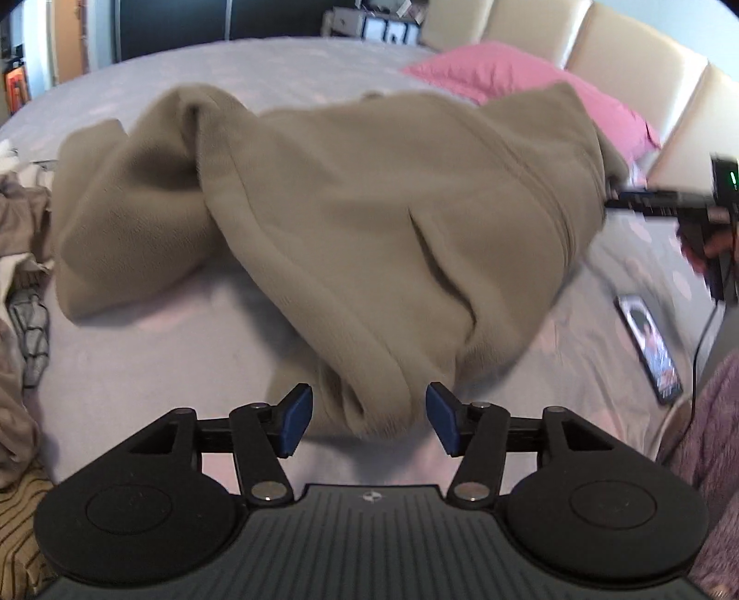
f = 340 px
1. Quick one: point (x=460, y=433) or the phone seen at (x=649, y=351), which is farther out from the camera?
the phone seen at (x=649, y=351)
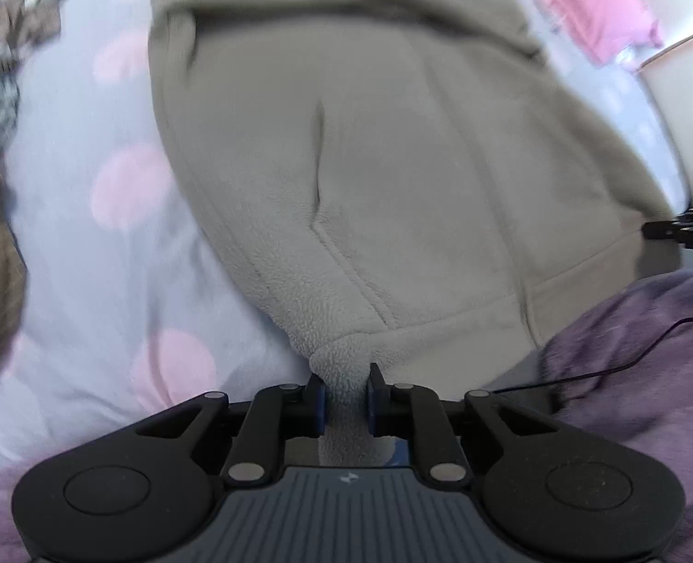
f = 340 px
2. Quick one: point (x=334, y=1) or point (x=70, y=155), which is farther out from the camera?
point (x=334, y=1)
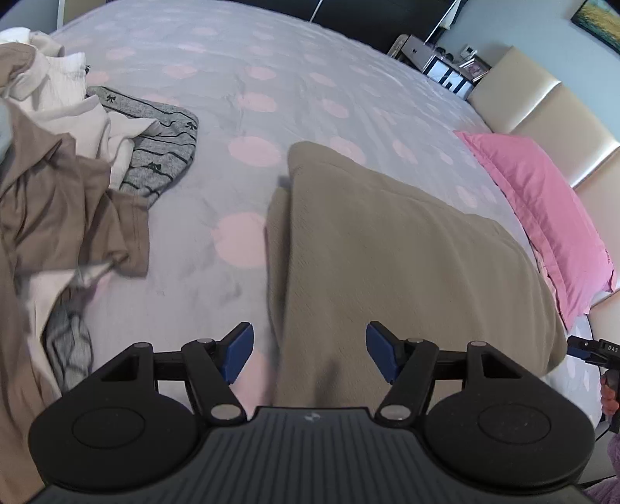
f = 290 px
3. Quick one: the pink pillow seen at (x=543, y=202) or the bed seen at (x=232, y=78), which is farther out from the camera?
the pink pillow
